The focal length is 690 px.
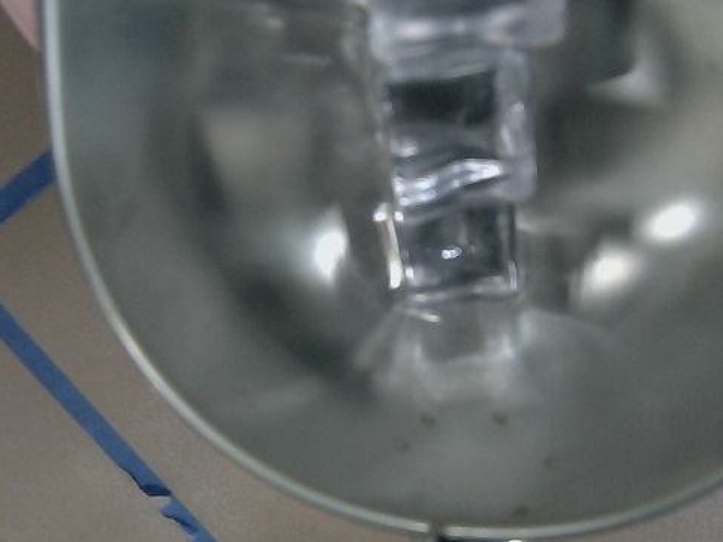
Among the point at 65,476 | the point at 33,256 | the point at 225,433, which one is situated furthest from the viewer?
the point at 65,476

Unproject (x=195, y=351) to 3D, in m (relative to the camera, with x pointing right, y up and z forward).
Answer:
(-0.032, -0.015, 0.134)

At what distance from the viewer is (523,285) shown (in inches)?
5.30

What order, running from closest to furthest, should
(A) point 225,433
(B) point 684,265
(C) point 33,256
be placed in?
(A) point 225,433 < (B) point 684,265 < (C) point 33,256

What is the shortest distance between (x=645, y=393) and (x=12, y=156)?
0.223m

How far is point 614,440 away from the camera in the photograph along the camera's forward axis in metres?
0.113

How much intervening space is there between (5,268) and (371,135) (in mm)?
179

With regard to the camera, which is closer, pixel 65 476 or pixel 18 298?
pixel 18 298

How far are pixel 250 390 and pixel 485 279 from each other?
0.049m

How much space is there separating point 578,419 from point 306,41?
97mm

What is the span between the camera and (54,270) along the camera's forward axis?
0.260 m

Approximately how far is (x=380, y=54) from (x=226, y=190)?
0.143ft

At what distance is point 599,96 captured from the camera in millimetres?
153

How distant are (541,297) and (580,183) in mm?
29

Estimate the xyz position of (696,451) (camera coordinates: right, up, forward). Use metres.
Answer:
(0.056, -0.030, 0.112)

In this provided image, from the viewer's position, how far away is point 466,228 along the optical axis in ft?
0.435

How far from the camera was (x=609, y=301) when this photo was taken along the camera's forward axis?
0.139 metres

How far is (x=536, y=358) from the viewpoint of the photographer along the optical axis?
0.420ft

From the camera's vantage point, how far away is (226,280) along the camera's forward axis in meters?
0.144

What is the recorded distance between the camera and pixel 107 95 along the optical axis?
15.0cm

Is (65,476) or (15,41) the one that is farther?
(65,476)

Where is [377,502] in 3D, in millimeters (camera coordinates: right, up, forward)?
(2, -34, 103)

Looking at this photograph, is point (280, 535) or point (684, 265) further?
point (280, 535)
